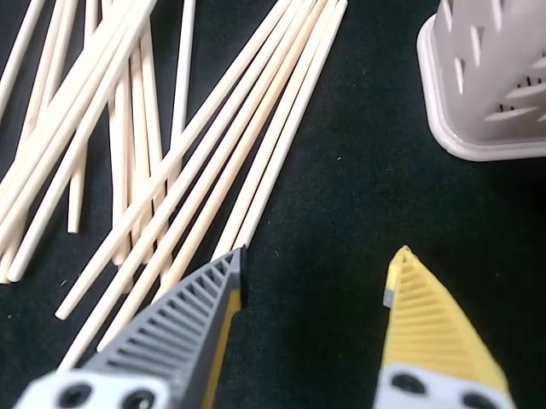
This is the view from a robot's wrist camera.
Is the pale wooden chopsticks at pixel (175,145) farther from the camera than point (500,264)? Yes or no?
yes
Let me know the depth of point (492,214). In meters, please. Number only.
0.152
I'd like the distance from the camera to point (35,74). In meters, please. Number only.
0.196
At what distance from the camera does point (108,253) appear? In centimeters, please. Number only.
15.7
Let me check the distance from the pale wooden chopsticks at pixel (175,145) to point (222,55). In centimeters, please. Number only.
5.1
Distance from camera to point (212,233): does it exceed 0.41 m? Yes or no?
no
